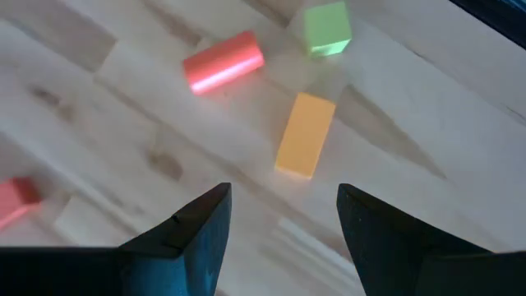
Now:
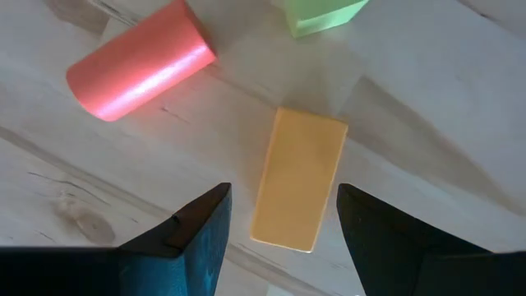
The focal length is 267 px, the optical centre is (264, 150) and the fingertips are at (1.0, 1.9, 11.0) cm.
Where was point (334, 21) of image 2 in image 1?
[332, 50]
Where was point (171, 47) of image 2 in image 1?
[243, 53]
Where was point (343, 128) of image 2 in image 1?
[333, 105]
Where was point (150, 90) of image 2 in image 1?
[226, 78]
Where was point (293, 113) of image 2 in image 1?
[306, 95]
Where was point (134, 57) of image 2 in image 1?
[219, 58]
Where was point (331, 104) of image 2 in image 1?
[328, 98]
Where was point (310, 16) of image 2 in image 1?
[319, 45]
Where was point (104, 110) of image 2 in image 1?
[199, 85]
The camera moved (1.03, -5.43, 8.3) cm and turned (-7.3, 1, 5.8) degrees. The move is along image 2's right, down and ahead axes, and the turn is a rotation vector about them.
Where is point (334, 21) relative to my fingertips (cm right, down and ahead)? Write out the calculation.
Match in image 1: (332, 50)
Lens distortion: small
With the camera's turn undone = (332, 50) rotated by (7.3, -1, -5.8) degrees = (318, 3)
Disparity in y = 3 - 21 = -18 px
Pixels from centre = 3 - 150 = -147 px
Depth = (focal length * move down - pixels from centre * move ahead) / disparity = (267 * (-5.43) - (-147) * 8.3) / (-18) = (-1449.81 - (-1220.1)) / (-18) = -229.71 / (-18) = 12.8 cm
Right of the camera = (x - centre x) * depth / focal length = (334 - 264) * 12.8 / 267 = 3.4 cm
Down from the camera = (y - centre y) * depth / focal length = (21 - 150) * 12.8 / 267 = -6.2 cm
Offset = (right, down, depth) - fingertips = (3.4, -6.2, 12.8) - (1.0, 1.9, 11.0) = (2.4, -8.1, 1.8) cm
Would the fingertips close on that exact spot? no
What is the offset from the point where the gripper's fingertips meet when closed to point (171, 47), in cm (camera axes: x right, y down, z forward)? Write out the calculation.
Match in image 1: (243, 53)
Lens distortion: small
With the camera's turn undone = (243, 53) rotated by (7.3, -1, -5.8) degrees = (225, 15)
Disparity in x = 225 - 171 = 54 px
Pixels from centre = 225 - 264 = -39 px
Depth = (focal length * move right - pixels from centre * move ahead) / disparity = (267 * 1.03 - (-39) * 8.3) / 54 = (275.01 - (-323.7)) / 54 = 598.71 / 54 = 11.1 cm
Right of the camera = (x - centre x) * depth / focal length = (171 - 264) * 11.1 / 267 = -3.9 cm
Down from the camera = (y - centre y) * depth / focal length = (47 - 150) * 11.1 / 267 = -4.3 cm
Offset = (right, down, depth) - fingertips = (-3.9, -4.3, 11.1) - (1.0, 1.9, 11.0) = (-4.9, -6.2, 0.1) cm
Would the fingertips close on that exact spot? no
